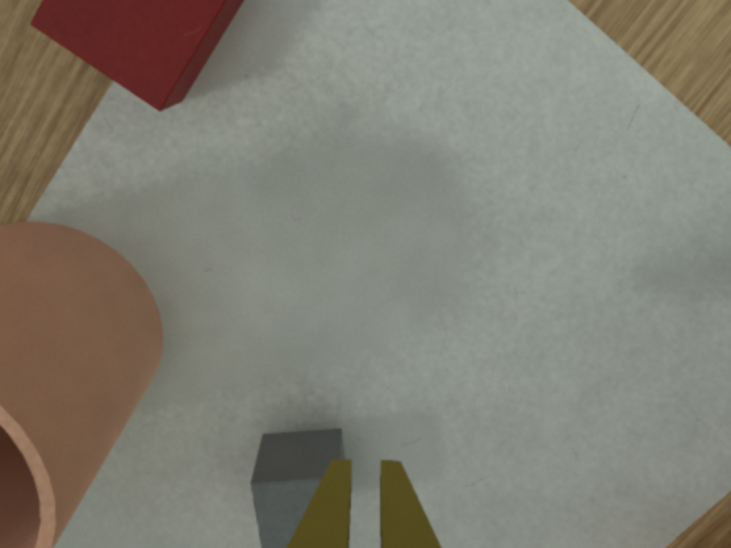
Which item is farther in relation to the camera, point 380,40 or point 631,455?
point 631,455

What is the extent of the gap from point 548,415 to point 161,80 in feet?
0.50

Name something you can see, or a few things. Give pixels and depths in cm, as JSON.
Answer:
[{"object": "cube", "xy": [289, 480], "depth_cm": 19.4}, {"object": "block", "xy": [142, 13], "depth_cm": 15.1}]

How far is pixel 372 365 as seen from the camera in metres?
0.21

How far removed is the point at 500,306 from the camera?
202 mm

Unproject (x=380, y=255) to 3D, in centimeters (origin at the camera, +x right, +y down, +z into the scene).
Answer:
(0.4, -0.5, 19.6)

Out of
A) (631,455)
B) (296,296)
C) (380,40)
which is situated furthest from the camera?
(631,455)

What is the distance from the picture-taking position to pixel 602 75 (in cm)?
17.8

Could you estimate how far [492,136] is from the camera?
0.18 metres

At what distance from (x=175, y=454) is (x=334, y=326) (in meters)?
0.07

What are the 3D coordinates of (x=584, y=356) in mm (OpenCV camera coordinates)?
(68, 26, 208)

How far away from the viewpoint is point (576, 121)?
0.18 meters

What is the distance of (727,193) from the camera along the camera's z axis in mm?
189

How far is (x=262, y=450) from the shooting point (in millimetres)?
209

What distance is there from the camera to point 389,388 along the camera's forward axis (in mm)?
212

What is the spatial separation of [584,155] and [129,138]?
0.414 ft

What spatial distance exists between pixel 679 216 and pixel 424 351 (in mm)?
84
